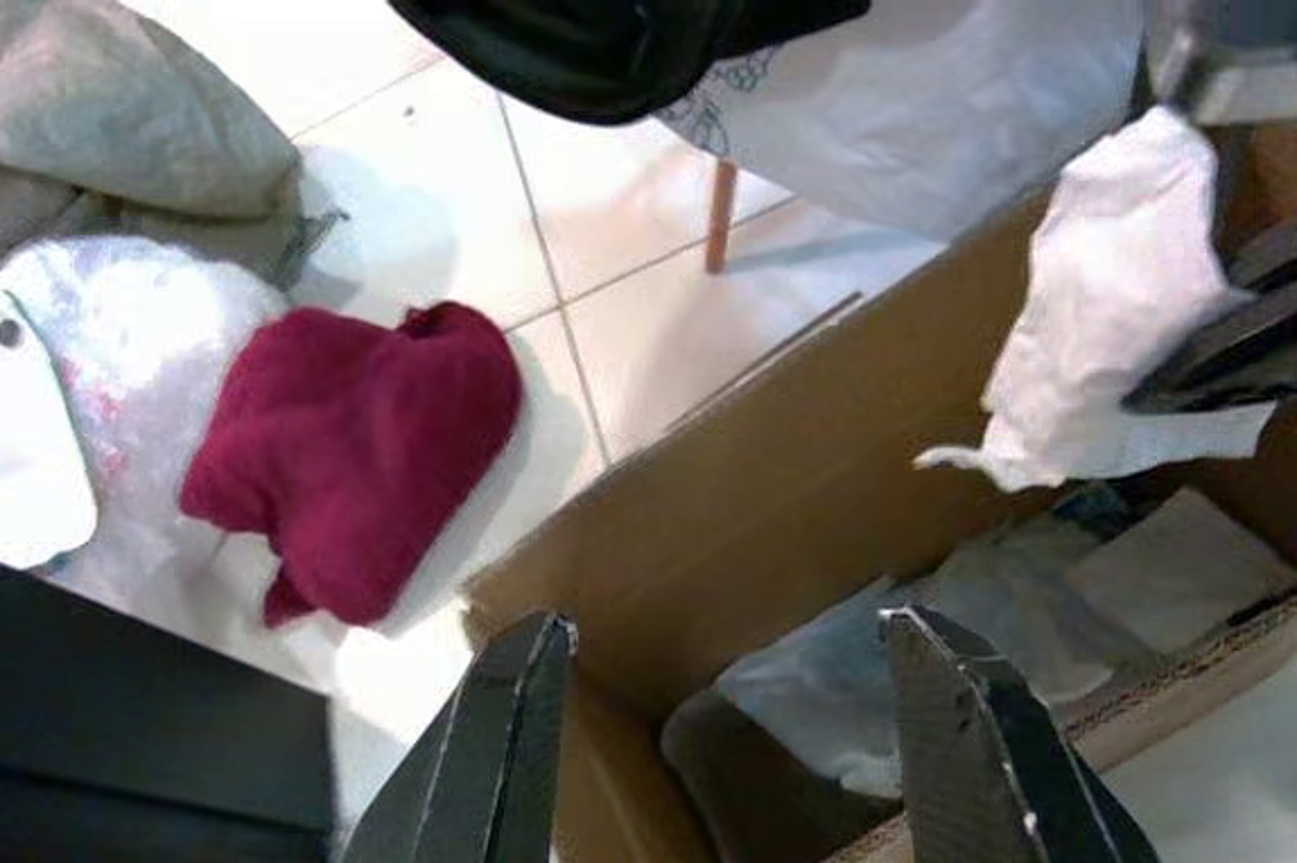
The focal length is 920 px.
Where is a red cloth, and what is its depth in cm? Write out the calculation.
Pixel: (358, 430)
Edge pixels: (230, 369), (447, 519)
Apparent size = sqrt((447 - 230)^2 + (519 - 369)^2) = 264 px
Real size: about 23.7 cm
Distance = focal length * real size / apparent size = 920 * 23.7 / 264 = 82.6 cm
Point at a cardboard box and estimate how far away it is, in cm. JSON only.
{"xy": [724, 536], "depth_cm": 47.3}
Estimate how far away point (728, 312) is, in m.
0.93
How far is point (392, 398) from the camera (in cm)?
84.8
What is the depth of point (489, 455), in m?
0.93
